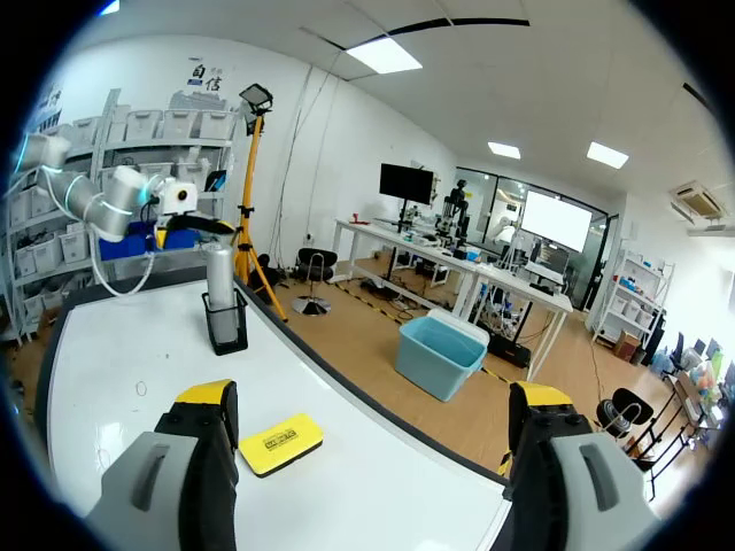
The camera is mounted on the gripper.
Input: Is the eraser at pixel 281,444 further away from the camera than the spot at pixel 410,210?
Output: no
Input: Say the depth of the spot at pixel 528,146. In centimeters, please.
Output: It's roughly 308.5 centimeters from the lens.
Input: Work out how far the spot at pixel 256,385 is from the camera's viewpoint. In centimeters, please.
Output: 33.8 centimeters, roughly.
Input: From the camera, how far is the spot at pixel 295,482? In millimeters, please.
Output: It's 204 millimeters away.
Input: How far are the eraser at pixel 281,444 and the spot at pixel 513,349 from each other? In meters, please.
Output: 2.299 meters or so.
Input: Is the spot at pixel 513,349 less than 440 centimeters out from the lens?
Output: yes
